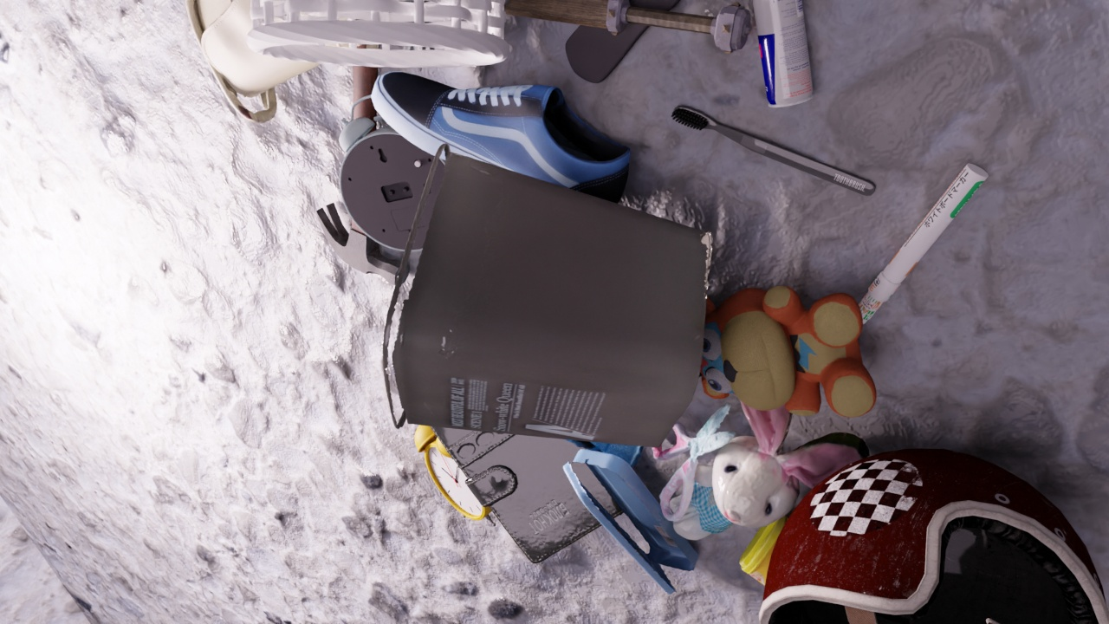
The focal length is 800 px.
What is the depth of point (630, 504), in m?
0.777
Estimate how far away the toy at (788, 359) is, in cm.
65.4
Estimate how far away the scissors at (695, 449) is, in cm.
72.4
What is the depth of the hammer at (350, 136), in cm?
81.9
